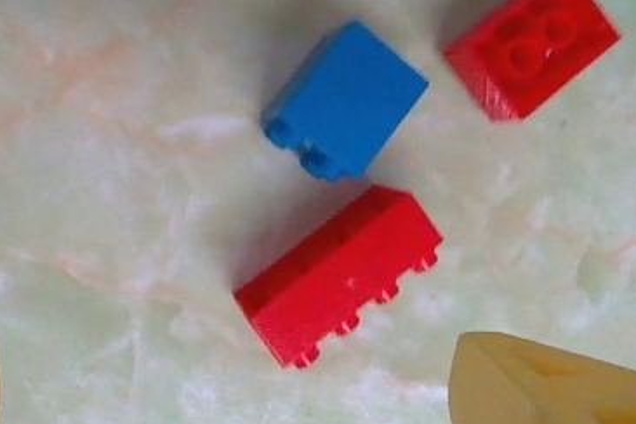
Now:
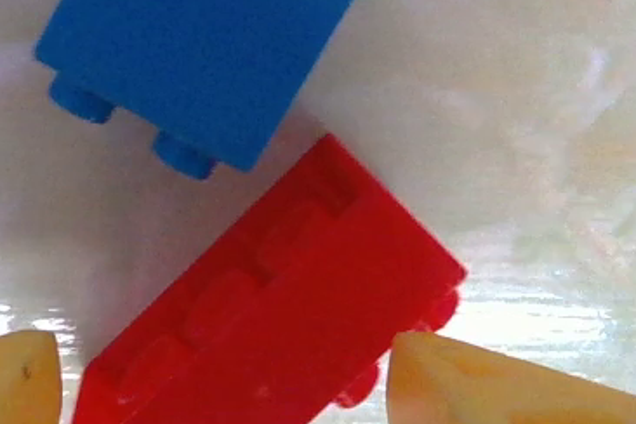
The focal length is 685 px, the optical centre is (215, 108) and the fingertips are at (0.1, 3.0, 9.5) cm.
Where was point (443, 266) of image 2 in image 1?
[433, 236]
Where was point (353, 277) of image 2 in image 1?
[391, 236]
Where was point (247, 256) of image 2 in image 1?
[335, 232]
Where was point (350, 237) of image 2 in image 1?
[392, 217]
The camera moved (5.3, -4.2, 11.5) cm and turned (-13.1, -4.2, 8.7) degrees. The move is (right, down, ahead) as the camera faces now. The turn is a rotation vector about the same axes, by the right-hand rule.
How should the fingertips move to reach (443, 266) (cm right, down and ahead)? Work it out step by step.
Match in image 1: (433, 236)
Lens distortion: small
Without the rotation = (433, 236) rotated by (13.1, 4.2, -8.7) degrees = (492, 41)
Disparity in y = 41 - 266 = -225 px
Pixels from centre = 41 - 108 = -67 px
Depth = (focal length * move down - pixels from centre * move ahead) / disparity = (685 * (-4.2) - (-67) * 11.5) / (-225) = (-2877 - (-770.5)) / (-225) = -2106.5 / (-225) = 9.4 cm
Right of the camera = (x - centre x) * depth / focal length = (443 - 215) * 9.4 / 685 = 3.1 cm
Down from the camera = (y - centre y) * depth / focal length = (266 - 108) * 9.4 / 685 = 2.2 cm
From the fingertips = (right, down, depth) - fingertips = (3.1, 2.2, 9.4) - (0.1, 3.0, 9.5) = (3.0, -0.8, -0.1) cm
Between the fingers? maybe
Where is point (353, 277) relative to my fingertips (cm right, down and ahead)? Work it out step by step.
Match in image 1: (391, 236)
Lens distortion: small
Without the rotation = (391, 236) rotated by (13.1, 4.2, -8.7) degrees = (449, 47)
Disparity in y = 47 - 277 = -230 px
Pixels from centre = 47 - 108 = -61 px
Depth = (focal length * move down - pixels from centre * move ahead) / disparity = (685 * (-4.2) - (-61) * 11.5) / (-230) = (-2877 - (-701.5)) / (-230) = -2175.5 / (-230) = 9.5 cm
Right of the camera = (x - centre x) * depth / focal length = (353 - 215) * 9.5 / 685 = 1.9 cm
Down from the camera = (y - centre y) * depth / focal length = (277 - 108) * 9.5 / 685 = 2.3 cm
From the fingertips = (right, down, depth) - fingertips = (1.9, 2.3, 9.5) - (0.1, 3.0, 9.5) = (1.8, -0.7, 0.0) cm
Between the fingers? yes
